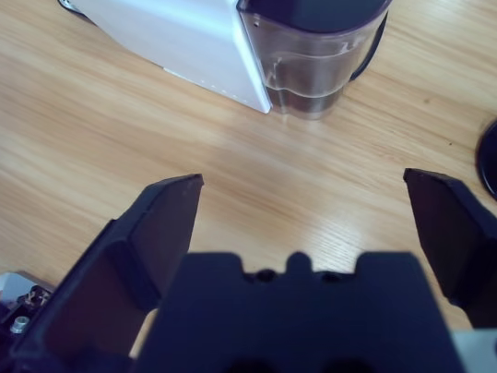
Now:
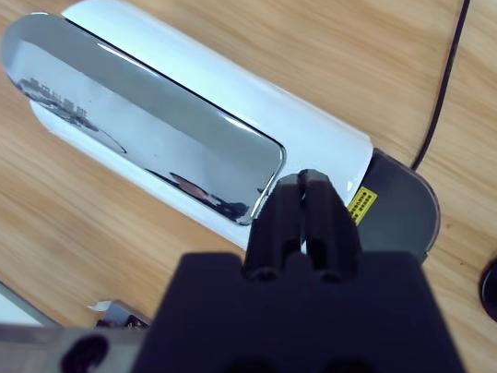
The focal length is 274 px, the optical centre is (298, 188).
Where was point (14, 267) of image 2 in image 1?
out of view
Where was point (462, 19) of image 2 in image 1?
out of view
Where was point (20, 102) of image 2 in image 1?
out of view
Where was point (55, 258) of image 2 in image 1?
out of view
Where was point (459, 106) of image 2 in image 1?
out of view
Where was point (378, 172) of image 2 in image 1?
out of view
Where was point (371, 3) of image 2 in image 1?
out of view
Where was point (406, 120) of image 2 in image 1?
out of view
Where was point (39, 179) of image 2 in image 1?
out of view
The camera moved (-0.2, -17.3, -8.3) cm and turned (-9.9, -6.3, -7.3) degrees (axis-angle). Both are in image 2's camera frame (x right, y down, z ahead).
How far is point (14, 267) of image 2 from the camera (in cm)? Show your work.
Same point in image 1: out of view, so can't triangulate
Estimated depth ≈ 43.9 cm
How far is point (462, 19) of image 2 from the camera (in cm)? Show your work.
Same point in image 1: out of view, so can't triangulate
Estimated depth ≈ 31.2 cm
